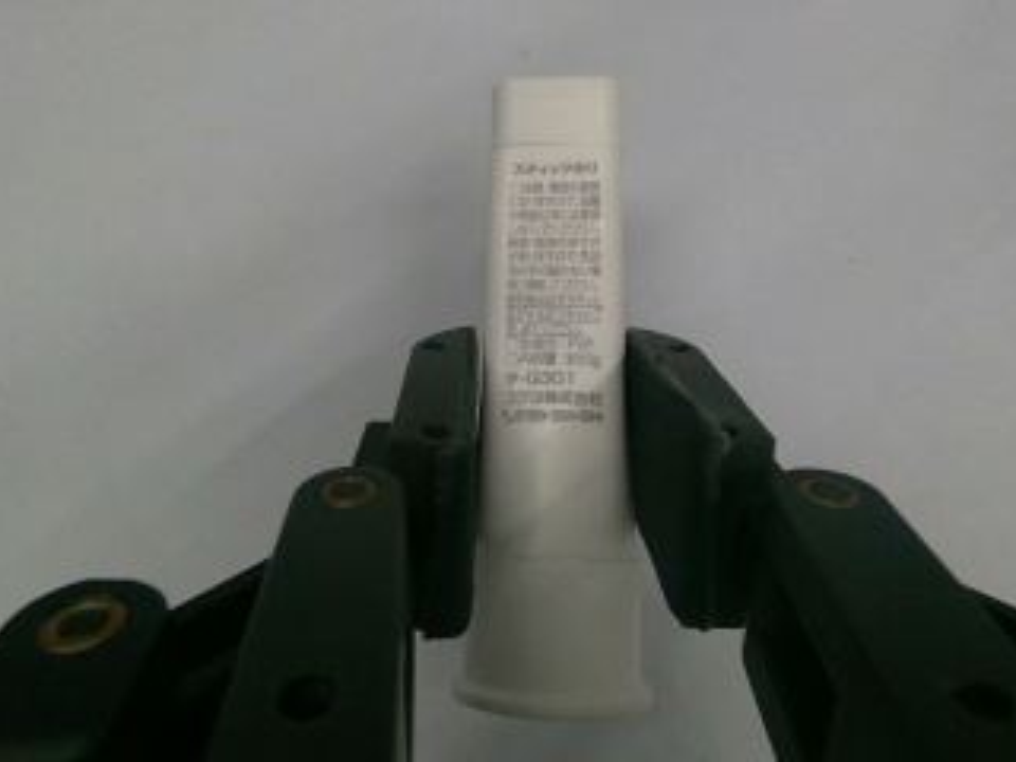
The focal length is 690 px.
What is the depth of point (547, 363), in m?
0.10
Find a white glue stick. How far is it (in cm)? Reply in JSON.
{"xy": [554, 633], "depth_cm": 8.9}
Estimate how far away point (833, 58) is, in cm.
14.3
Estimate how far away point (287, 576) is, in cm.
6.0
